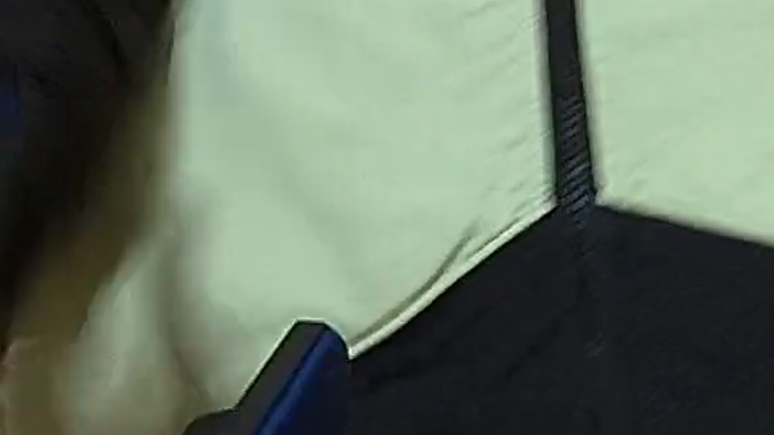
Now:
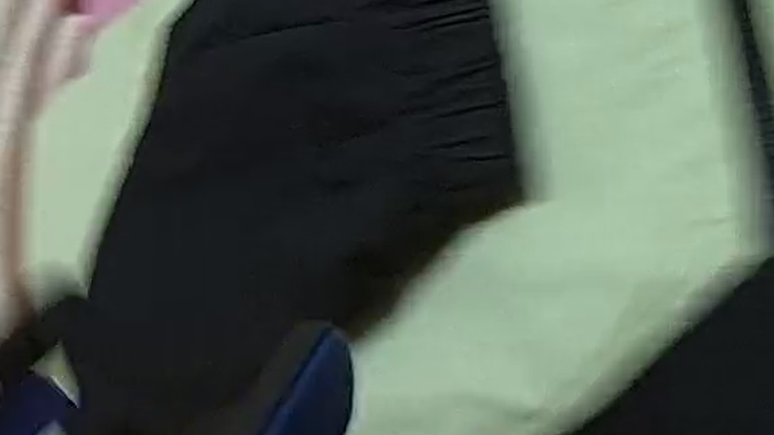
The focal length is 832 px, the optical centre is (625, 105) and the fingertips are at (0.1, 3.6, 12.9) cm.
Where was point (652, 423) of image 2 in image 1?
[441, 342]
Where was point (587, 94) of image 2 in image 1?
[429, 83]
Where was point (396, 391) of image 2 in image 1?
[223, 304]
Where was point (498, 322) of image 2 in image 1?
[321, 252]
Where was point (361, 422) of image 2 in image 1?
[187, 329]
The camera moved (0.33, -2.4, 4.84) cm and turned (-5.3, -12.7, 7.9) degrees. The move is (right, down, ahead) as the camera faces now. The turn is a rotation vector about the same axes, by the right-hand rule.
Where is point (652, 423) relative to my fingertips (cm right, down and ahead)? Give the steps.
In image 1: (441, 342)
Lens distortion: large, but it mostly cancels out here
With the camera's turn undone = (441, 342) rotated by (5.3, 12.7, -7.9) degrees = (657, 266)
Shift in y = 266 - 423 = -157 px
Pixels from centre = 266 - 105 = 161 px
Depth = (focal length * move down - pixels from centre * move ahead) / shift = (832 * (-2.4) - 161 * 4.84) / (-157) = (-1996.8 - 779.24) / (-157) = -2776.04 / (-157) = 17.7 cm
Right of the camera ≈ 0.6 cm
Down from the camera ≈ 7.1 cm
Offset = (right, down, depth) - fingertips = (0.6, 7.1, 17.7) - (0.1, 3.6, 12.9) = (0.5, 3.5, 4.8) cm
Between the fingers? no
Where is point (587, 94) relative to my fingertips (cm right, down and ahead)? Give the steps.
In image 1: (429, 83)
Lens distortion: small
With the camera's turn undone = (429, 83) rotated by (5.3, 12.7, -7.9) degrees = (610, 21)
Shift in y = 21 - 94 = -73 px
Pixels from centre = 21 - 105 = -84 px
Depth = (focal length * move down - pixels from centre * move ahead) / shift = (832 * (-2.4) - (-84) * 4.84) / (-73) = (-1996.8 - (-406.56)) / (-73) = -1590.24 / (-73) = 21.8 cm
Right of the camera = (x - centre x) * depth / focal length = (587 - 625) * 21.8 / 832 = -1.0 cm
Down from the camera = (y - centre y) * depth / focal length = (94 - 105) * 21.8 / 832 = -0.3 cm
Offset = (right, down, depth) - fingertips = (-1.0, -0.3, 21.8) - (0.1, 3.6, 12.9) = (-1.1, -3.9, 8.9) cm
Between the fingers? no
